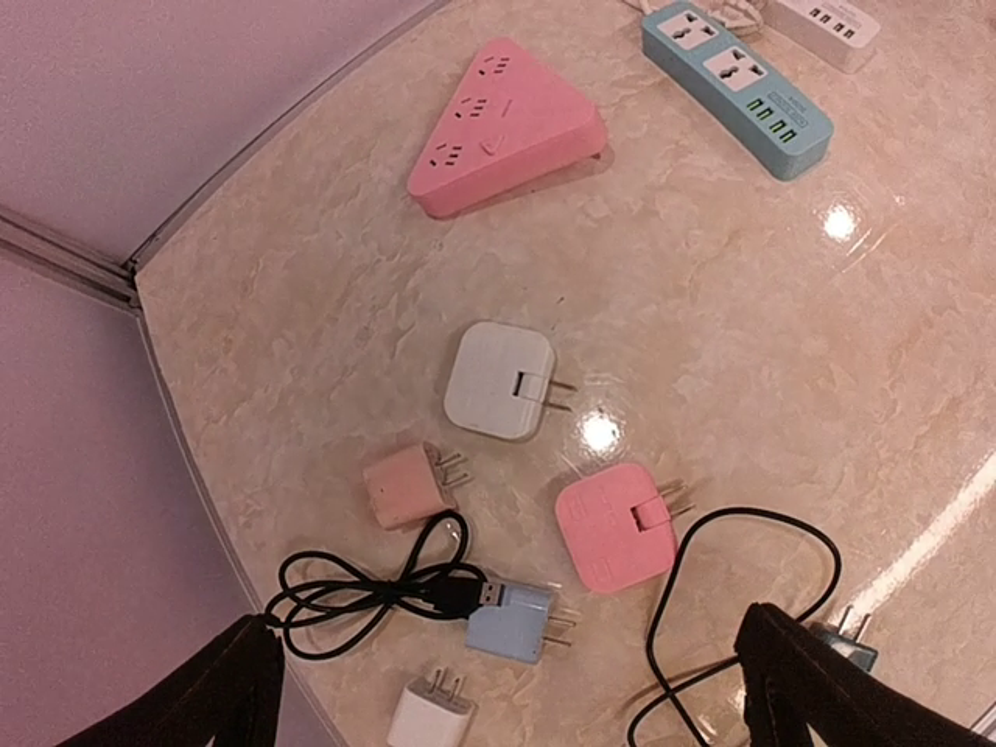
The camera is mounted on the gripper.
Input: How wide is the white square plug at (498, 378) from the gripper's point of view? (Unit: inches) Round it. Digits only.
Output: 2
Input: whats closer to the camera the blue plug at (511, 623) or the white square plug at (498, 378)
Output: blue plug
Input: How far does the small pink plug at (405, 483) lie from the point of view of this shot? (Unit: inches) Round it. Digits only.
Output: 12
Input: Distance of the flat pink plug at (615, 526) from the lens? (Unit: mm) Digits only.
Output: 286
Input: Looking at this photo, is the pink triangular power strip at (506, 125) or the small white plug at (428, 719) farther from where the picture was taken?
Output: pink triangular power strip
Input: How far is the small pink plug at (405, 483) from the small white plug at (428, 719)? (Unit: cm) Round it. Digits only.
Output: 14
